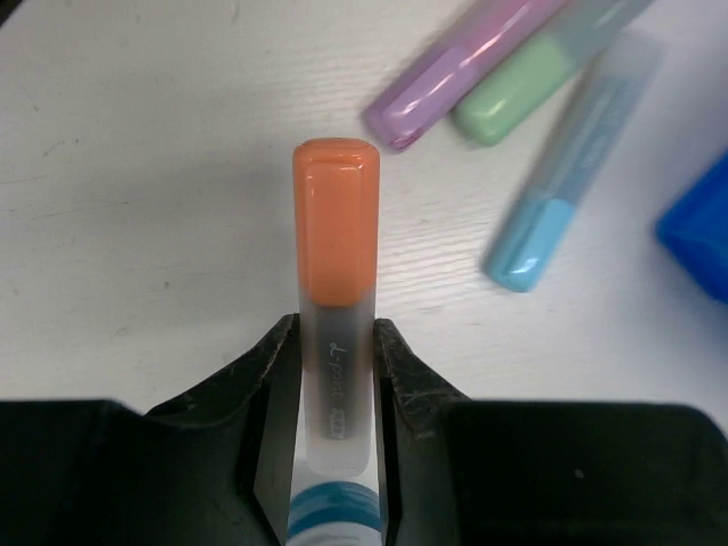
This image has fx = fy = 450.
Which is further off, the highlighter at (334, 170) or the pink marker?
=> pink marker
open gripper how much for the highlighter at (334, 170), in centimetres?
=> 2
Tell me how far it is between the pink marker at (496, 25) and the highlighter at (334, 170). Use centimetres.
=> 11
